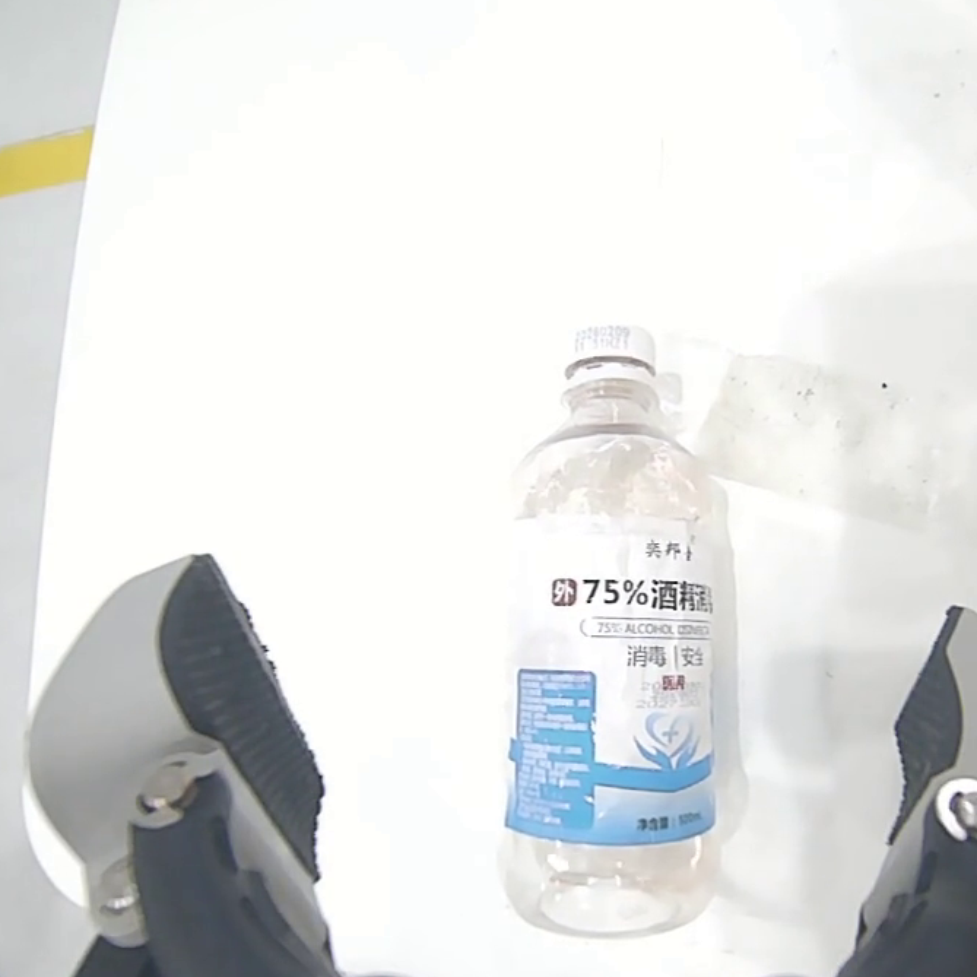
From the lens, the bottle is about 18.4 centimeters away.
The true length of the bottle, not its pixel size, is 17.7 centimeters.
A grasp on the bottle requires a jaw opening of about 5.8 centimeters.
